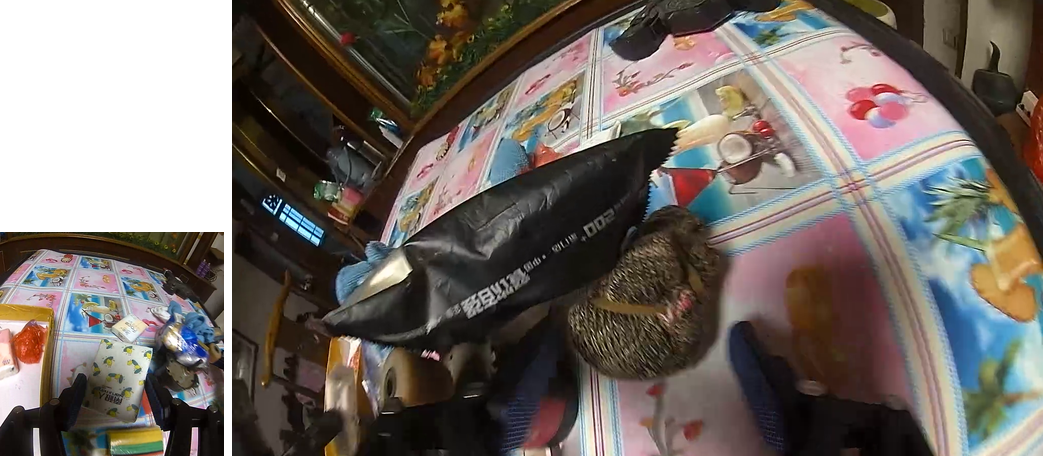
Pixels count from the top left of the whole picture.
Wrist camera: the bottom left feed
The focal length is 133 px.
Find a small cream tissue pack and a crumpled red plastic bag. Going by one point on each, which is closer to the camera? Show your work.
Small cream tissue pack: pixel (129, 329), depth ~ 25.0 cm
Crumpled red plastic bag: pixel (28, 343), depth ~ 16.1 cm
Depths: 16.1 < 25.0
Closer: crumpled red plastic bag
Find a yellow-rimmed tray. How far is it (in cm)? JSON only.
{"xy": [48, 338], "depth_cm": 16.4}
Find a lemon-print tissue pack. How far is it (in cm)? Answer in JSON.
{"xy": [120, 377], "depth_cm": 11.3}
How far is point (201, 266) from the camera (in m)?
1.075
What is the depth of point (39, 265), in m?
0.336
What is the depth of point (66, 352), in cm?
20.7
